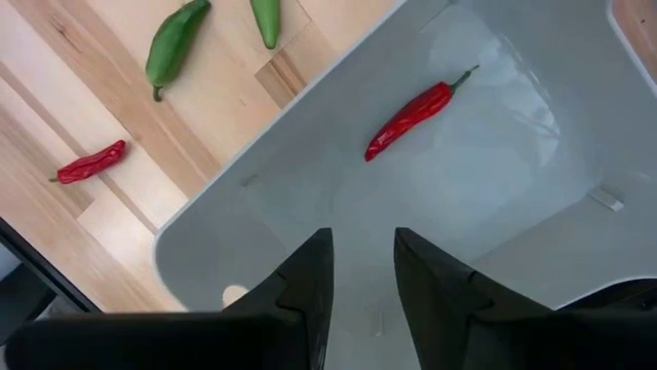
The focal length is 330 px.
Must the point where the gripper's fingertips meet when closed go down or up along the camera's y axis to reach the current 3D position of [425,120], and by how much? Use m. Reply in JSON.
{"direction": "up", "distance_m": 0.054}

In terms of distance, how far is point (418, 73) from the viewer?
167 mm

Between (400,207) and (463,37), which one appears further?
(400,207)

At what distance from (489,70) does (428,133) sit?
0.134 ft

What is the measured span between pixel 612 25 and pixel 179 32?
0.608 feet

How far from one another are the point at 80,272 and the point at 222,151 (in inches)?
6.59

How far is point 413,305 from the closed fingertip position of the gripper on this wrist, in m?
0.028

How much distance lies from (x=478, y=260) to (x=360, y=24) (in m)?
0.146

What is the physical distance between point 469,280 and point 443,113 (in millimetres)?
120

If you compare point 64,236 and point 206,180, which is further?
point 64,236

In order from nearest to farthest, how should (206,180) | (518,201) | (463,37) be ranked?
(463,37), (518,201), (206,180)

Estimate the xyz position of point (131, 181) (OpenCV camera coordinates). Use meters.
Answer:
(-0.135, -0.005, 0.223)

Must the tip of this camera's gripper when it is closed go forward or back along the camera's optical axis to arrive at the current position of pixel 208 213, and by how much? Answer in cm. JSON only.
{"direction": "forward", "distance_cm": 4.2}

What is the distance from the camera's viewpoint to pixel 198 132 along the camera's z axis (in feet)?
0.662

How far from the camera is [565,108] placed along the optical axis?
15.9 cm

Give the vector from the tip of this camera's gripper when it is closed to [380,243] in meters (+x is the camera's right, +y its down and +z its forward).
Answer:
(0.018, 0.015, 0.094)

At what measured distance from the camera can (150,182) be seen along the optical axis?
220 mm

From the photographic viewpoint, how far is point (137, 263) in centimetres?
24.7

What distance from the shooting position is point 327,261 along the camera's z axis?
8.3cm

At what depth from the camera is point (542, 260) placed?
0.542 ft

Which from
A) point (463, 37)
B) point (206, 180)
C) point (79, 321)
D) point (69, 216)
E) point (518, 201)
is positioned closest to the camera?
point (79, 321)

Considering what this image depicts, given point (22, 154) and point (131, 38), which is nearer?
point (131, 38)

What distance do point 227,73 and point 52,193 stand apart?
16.5 cm

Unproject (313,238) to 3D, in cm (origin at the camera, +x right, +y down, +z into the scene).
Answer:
(-0.5, 1.5, 9.6)

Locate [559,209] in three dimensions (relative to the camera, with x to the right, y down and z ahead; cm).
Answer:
(12.1, 1.1, 17.7)

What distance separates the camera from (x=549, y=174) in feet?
0.564

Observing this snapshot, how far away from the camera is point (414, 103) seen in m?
0.168
